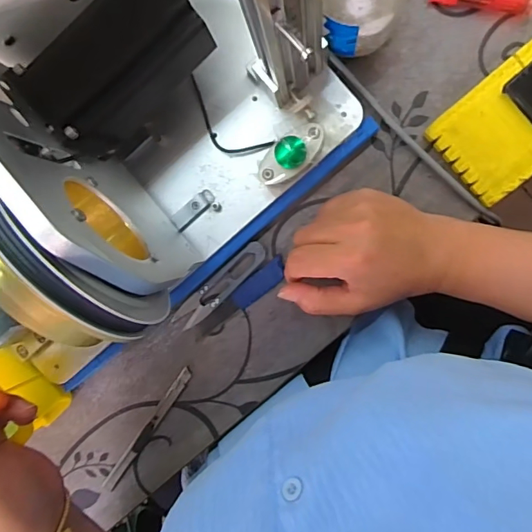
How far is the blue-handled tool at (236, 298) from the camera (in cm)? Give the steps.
Edge pixels: (197, 332), (284, 264)
True size parallel to the image plane ≈ 9.6 cm
Size in the image = √((284 − 197)² + (332 − 264)²) = 110 px
Focal length ≈ 470 px
Depth = focal length × true size ÷ size in the image = 470 × 9.6 ÷ 110 = 41.0 cm
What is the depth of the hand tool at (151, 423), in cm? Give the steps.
Edge pixels: (189, 369), (106, 490)
True size parallel to the image plane ≈ 13.5 cm
Size in the image = √((189 − 106)² + (490 − 369)²) = 147 px
Depth = focal length × true size ÷ size in the image = 470 × 13.5 ÷ 147 = 43.2 cm
